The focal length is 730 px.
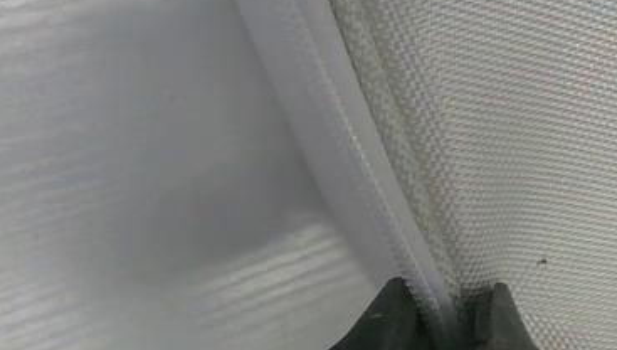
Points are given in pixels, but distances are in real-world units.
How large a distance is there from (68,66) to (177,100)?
0.026 meters

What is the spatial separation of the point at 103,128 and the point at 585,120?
124 millimetres

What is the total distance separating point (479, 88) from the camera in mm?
135

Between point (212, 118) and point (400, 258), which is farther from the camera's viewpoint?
point (212, 118)

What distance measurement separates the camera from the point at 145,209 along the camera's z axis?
20.9 centimetres

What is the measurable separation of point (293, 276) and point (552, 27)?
0.115 metres

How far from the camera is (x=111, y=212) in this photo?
208 millimetres

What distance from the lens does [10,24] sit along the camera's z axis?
0.643ft

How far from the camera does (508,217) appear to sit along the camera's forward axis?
5.53 inches

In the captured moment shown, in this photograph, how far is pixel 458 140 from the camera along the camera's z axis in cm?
13.5

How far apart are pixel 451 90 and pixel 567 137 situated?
0.089 feet

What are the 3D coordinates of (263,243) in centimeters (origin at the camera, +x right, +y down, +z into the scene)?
(-1.2, 2.0, 21.7)

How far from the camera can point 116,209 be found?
20.8cm

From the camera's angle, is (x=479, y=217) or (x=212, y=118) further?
(x=212, y=118)

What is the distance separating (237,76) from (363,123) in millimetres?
84

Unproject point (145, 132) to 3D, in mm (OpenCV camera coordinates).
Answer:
(-41, -11, 206)

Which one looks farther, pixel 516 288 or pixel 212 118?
pixel 212 118

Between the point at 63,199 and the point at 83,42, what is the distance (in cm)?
4.0

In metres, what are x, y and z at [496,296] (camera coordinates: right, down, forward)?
(0.033, 0.022, 0.125)

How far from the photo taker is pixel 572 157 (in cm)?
14.1

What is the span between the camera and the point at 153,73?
20.3 cm
